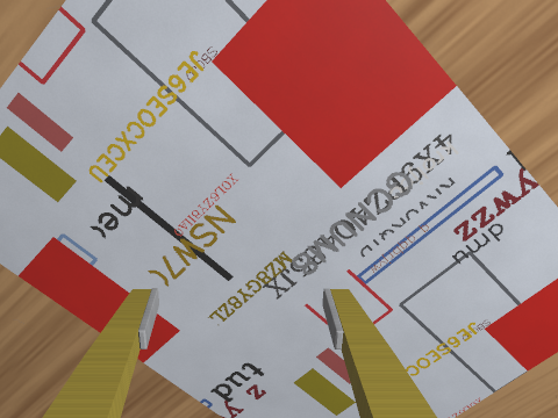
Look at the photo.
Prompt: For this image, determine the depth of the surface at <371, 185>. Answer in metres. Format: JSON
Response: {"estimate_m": 0.220}

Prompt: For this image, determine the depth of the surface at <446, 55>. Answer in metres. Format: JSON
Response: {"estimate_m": 0.199}

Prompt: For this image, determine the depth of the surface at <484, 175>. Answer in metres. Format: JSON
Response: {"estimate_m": 0.222}

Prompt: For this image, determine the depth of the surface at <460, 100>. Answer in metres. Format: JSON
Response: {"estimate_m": 0.207}

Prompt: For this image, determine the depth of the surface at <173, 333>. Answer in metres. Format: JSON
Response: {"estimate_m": 0.248}

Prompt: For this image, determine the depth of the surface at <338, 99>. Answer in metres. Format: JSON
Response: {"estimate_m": 0.203}

